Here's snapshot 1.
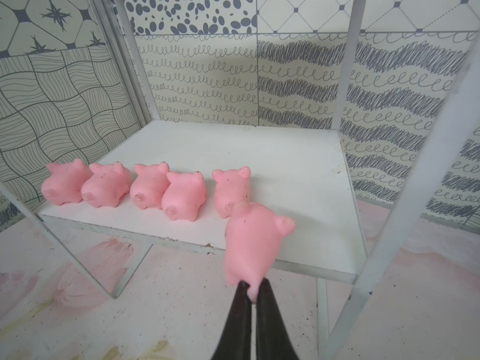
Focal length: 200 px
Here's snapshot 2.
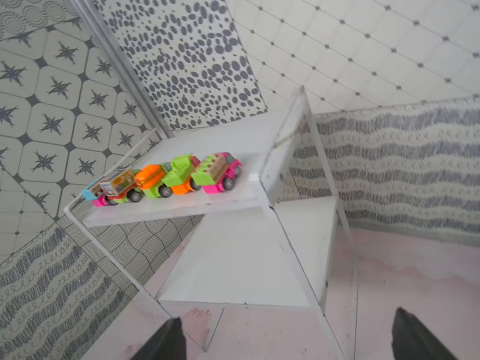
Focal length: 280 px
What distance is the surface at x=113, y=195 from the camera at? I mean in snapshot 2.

approximately 38 centimeters

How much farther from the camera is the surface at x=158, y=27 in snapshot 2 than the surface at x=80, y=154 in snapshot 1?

12 centimeters

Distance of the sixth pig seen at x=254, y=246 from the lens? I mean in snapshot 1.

approximately 10 centimeters

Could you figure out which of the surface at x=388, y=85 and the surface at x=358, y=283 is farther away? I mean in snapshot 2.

the surface at x=358, y=283

